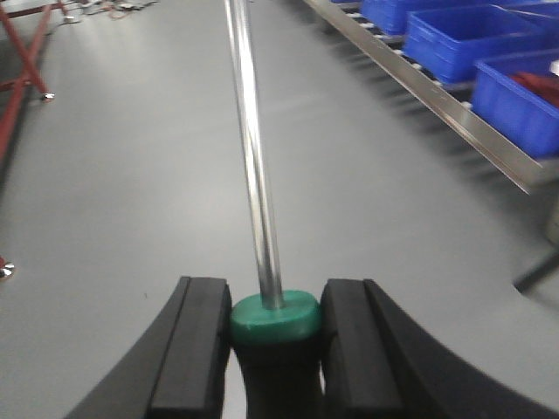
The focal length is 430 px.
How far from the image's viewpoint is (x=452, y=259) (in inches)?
56.50

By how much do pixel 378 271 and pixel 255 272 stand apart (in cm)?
41.4

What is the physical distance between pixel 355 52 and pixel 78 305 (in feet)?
6.554

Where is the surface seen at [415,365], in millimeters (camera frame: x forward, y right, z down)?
(78, 25, 31)

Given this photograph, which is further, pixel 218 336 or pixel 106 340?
pixel 106 340

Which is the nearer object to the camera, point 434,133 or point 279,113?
point 434,133

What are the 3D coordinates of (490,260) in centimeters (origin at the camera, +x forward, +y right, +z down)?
(141.5, 68.8, 21.5)

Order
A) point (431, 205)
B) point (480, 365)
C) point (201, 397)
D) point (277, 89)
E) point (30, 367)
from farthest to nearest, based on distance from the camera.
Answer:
point (277, 89) → point (431, 205) → point (30, 367) → point (480, 365) → point (201, 397)

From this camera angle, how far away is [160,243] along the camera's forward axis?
165.0 centimetres

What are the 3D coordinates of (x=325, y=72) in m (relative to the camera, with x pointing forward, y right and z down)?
(2.449, 0.264, -0.695)

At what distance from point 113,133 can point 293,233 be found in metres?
1.193

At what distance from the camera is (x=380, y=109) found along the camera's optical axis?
2.123 metres

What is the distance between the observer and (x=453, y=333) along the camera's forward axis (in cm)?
124.8

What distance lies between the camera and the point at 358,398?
7.9 cm

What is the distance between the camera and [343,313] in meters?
0.101

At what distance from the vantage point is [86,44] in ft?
10.161

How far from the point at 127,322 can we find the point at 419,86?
1336 mm

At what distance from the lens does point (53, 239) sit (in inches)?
67.97

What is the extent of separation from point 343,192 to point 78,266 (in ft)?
3.436

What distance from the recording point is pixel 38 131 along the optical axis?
231.5 cm

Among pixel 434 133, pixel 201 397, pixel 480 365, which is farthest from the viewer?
pixel 434 133

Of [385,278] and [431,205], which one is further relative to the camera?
[431,205]

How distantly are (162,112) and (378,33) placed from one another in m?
1.173
